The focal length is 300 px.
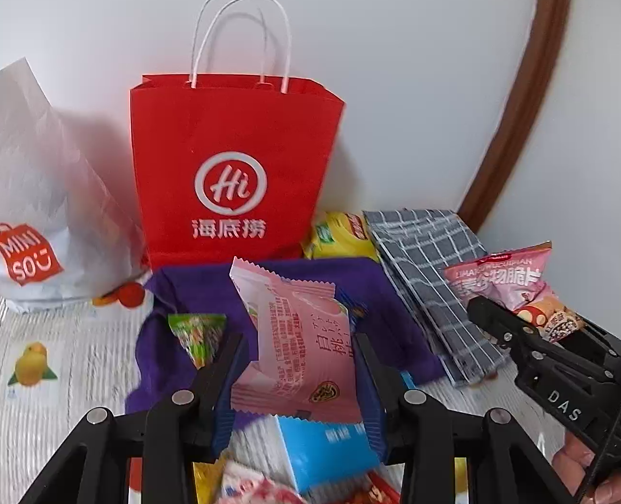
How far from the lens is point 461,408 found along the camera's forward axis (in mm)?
322

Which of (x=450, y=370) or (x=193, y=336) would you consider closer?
(x=193, y=336)

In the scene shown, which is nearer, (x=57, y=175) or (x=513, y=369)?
(x=57, y=175)

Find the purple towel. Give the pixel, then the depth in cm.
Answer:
(169, 365), 27.5 cm

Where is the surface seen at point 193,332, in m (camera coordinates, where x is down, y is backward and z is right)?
(0.085, -0.289, -0.125)

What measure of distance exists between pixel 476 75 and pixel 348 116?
0.956ft

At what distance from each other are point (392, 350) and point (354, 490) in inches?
7.66

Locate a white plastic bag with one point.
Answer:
[19,202]

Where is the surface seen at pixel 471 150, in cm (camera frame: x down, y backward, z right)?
(-22.9, -56.4, 36.0)

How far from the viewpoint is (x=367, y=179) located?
53.5 cm

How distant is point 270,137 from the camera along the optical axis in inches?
11.97

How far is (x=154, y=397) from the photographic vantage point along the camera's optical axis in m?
0.229

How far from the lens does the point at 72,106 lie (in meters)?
0.263

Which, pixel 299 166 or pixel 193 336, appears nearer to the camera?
pixel 193 336

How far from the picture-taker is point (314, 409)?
9.8 cm

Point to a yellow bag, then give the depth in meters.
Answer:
(342, 235), 0.491 meters

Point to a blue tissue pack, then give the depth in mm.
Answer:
[323,451], 210 mm

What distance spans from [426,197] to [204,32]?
1.770ft

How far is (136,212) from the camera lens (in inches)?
15.98

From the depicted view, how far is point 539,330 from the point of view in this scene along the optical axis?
133 mm

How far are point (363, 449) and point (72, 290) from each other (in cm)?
38.9

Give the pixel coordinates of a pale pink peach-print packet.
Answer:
(298, 346)

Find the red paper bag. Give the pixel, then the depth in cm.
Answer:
[231,182], 33.0 cm
